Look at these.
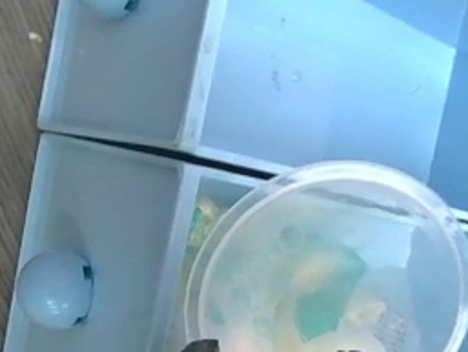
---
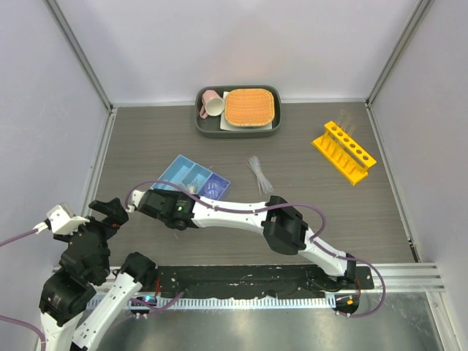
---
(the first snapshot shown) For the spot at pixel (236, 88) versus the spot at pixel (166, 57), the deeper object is the spot at pixel (236, 88).
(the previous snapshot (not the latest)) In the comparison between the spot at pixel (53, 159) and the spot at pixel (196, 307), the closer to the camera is the spot at pixel (196, 307).
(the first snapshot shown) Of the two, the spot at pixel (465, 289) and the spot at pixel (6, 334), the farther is the spot at pixel (6, 334).
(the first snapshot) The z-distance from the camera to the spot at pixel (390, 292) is 6.7 inches.
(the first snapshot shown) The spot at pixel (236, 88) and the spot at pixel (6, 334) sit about 4.1 inches from each other.
